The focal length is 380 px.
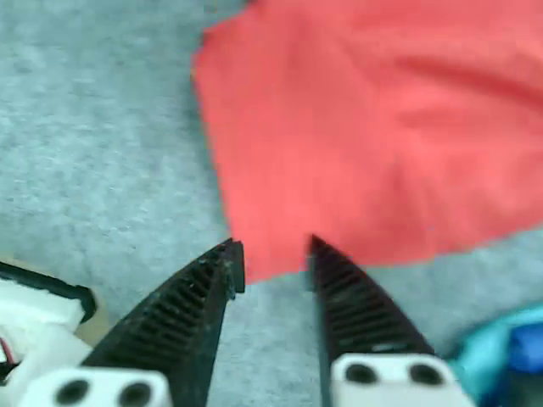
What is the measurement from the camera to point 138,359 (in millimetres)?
82

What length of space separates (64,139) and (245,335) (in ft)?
0.45

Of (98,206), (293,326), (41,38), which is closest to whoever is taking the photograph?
(41,38)

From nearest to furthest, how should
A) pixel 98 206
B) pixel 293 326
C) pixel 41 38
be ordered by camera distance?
pixel 41 38
pixel 98 206
pixel 293 326

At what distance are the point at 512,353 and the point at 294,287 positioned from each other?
118 millimetres

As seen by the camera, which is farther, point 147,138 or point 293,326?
point 293,326

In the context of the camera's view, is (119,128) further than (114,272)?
No

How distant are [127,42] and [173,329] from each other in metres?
0.12

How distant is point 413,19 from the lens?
159mm

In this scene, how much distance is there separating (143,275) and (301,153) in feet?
0.34

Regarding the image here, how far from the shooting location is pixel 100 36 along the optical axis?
156 mm

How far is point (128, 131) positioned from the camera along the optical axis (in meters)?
0.17

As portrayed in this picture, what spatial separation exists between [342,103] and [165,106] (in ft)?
0.26

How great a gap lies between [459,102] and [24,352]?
237 millimetres

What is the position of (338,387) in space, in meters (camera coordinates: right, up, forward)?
(0.013, -0.035, 0.073)

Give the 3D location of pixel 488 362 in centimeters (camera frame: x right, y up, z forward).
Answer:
(12.0, -8.9, 20.8)

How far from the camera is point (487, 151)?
18.4cm

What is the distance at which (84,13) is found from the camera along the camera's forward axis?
0.499ft

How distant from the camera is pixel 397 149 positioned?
180mm

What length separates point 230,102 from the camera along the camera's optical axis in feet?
0.55

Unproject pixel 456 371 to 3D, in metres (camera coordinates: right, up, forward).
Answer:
(0.104, -0.095, 0.212)

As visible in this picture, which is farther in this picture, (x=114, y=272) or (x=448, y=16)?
(x=114, y=272)

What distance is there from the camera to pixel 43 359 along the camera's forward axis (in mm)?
169
